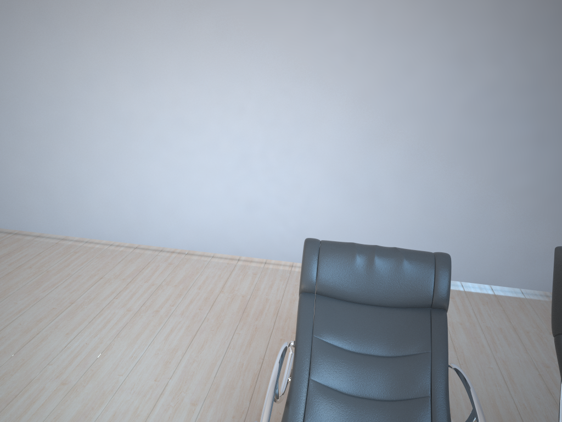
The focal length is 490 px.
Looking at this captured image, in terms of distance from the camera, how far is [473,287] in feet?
13.9

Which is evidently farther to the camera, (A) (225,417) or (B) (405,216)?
(B) (405,216)

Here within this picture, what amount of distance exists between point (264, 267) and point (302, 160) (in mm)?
1020

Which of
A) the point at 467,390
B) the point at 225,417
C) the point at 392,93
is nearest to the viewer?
the point at 467,390

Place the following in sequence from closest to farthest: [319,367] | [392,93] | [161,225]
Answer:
[319,367]
[392,93]
[161,225]

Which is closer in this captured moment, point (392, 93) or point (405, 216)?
point (392, 93)

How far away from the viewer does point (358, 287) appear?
2.39 m

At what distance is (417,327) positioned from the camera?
2.28 metres

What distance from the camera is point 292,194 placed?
423 centimetres

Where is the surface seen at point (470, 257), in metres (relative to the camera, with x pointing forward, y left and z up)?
(4.16, -1.62, -0.40)

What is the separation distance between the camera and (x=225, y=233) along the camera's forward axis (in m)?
4.43

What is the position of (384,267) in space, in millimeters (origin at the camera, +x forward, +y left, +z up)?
(2394, -509, -277)

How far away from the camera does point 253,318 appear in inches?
139

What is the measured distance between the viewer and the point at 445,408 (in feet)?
6.59

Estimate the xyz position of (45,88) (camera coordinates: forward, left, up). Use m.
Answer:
(4.27, 2.07, 1.07)

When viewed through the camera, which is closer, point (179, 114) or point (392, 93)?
point (392, 93)

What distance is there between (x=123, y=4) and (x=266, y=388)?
10.4 ft

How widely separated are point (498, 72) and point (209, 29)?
227 cm

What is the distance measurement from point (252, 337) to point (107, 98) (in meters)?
2.42

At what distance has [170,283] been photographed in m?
3.98

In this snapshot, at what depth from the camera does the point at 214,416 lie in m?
2.59

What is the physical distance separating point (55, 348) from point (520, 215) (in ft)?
11.8

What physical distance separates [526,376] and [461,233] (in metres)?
1.34
